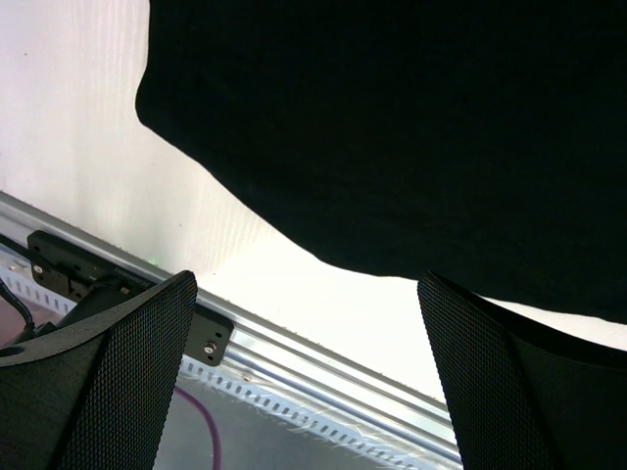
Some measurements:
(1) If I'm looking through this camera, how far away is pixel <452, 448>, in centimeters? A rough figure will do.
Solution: That's 37cm.
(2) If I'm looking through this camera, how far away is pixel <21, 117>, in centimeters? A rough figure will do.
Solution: That's 27cm.
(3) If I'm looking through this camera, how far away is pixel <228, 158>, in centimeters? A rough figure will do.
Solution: That's 23cm.
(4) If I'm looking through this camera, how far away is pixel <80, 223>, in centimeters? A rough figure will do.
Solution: That's 32cm.
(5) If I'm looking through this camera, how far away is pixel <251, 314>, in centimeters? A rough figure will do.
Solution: That's 33cm.
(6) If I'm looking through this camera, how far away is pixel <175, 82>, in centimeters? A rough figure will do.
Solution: That's 21cm.
